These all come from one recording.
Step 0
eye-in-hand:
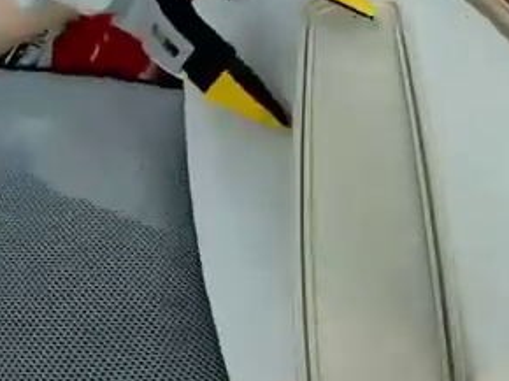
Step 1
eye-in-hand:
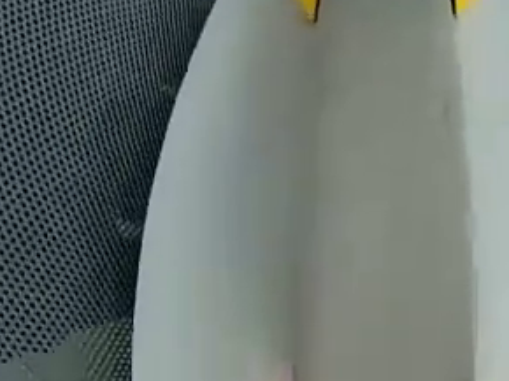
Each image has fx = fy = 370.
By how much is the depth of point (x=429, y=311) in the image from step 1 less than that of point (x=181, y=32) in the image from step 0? 10.3 cm
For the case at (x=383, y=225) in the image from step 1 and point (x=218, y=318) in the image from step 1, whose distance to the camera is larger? point (x=218, y=318) in the image from step 1
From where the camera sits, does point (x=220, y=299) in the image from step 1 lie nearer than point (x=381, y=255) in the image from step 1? no
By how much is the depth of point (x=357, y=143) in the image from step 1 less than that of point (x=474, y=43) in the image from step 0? 2.5 cm
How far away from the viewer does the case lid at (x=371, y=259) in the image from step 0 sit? 13.0 cm
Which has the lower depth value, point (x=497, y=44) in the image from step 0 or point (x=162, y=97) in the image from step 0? point (x=497, y=44) in the image from step 0
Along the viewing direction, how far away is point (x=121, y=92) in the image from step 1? 18.1 cm
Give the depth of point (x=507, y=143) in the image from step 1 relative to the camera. 13.0 cm
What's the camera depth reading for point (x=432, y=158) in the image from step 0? 13.7 cm
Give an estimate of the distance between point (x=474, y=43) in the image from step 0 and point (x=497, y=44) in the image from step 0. 1.2 cm
